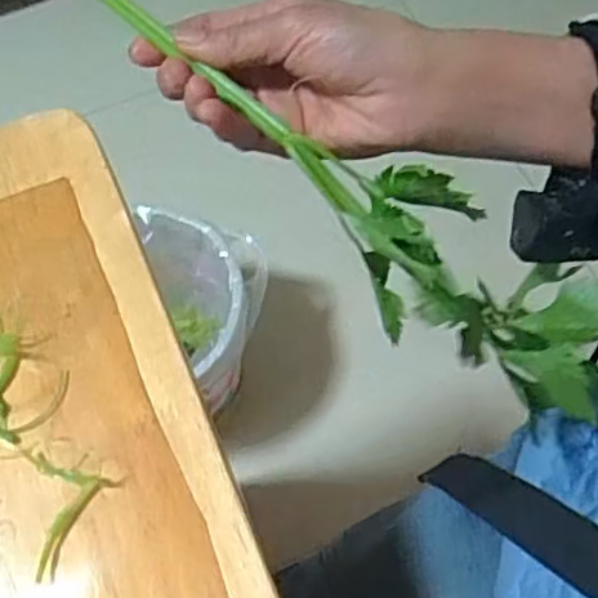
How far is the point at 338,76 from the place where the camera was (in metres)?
0.345

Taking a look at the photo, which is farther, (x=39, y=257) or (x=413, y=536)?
(x=413, y=536)

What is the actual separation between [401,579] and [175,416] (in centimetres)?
19.0

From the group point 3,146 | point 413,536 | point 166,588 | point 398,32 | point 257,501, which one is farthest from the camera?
point 257,501

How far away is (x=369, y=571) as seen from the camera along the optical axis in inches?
17.73

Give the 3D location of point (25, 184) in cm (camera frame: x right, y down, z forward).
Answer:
(-13.2, -5.5, 38.3)

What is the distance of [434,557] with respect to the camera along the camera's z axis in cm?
44.9

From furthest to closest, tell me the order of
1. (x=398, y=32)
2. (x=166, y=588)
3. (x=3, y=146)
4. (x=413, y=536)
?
(x=413, y=536), (x=3, y=146), (x=398, y=32), (x=166, y=588)

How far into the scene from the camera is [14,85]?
70.13 inches

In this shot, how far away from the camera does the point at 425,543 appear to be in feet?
1.497

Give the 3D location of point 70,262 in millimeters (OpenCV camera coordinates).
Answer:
(-103, -17, 360)

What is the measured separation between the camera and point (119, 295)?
0.354m

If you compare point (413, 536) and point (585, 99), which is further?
point (413, 536)

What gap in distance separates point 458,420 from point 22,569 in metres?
0.851

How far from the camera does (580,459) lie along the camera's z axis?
447 mm

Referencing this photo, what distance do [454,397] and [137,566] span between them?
0.836 meters

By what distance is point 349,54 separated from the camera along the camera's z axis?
0.341 meters

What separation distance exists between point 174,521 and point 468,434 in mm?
830

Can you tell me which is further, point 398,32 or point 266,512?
point 266,512

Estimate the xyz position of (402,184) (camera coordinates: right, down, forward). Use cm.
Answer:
(4.6, -5.1, 35.6)

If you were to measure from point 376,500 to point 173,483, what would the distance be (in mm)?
799

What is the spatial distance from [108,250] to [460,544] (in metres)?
0.251

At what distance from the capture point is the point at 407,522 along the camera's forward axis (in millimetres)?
475
